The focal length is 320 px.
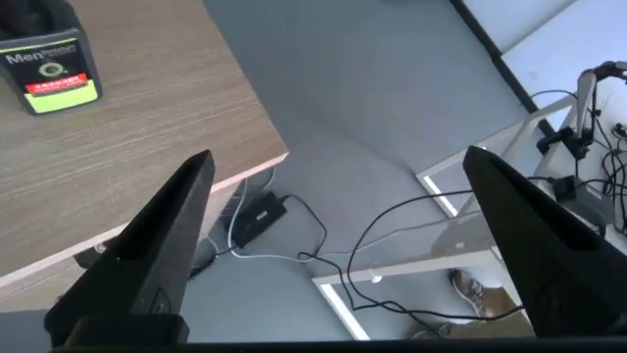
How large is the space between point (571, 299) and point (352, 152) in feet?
4.589

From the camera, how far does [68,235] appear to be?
10.90 inches

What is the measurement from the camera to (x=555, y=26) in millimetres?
2093

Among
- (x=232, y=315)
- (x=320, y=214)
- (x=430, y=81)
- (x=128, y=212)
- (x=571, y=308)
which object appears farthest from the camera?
(x=430, y=81)

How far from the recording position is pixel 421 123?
1722mm

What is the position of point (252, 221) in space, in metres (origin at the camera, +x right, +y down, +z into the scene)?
(-0.203, 0.157, 1.092)

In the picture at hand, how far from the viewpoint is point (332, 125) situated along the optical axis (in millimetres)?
1478

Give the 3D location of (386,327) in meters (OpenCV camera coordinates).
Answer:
(0.282, 0.578, 1.199)

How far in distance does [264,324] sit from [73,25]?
3.240ft

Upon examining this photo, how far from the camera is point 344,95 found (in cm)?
157.3

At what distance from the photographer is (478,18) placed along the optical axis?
7.710 ft

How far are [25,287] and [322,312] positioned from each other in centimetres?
90.7

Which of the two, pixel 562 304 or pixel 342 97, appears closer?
pixel 562 304

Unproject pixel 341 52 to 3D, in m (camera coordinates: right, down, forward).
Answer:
(0.156, -0.645, 1.677)

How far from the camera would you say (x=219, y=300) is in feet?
3.289

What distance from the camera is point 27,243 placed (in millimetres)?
264

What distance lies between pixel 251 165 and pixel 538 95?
2.719 metres

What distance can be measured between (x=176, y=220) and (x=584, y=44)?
2795 millimetres

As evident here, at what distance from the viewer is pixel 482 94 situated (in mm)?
2066

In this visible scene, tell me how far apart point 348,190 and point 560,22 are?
1.944m

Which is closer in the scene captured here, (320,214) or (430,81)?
(320,214)

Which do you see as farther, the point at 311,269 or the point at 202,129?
the point at 311,269

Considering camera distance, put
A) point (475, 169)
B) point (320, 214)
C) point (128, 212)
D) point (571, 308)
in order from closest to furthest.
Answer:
point (571, 308)
point (475, 169)
point (128, 212)
point (320, 214)
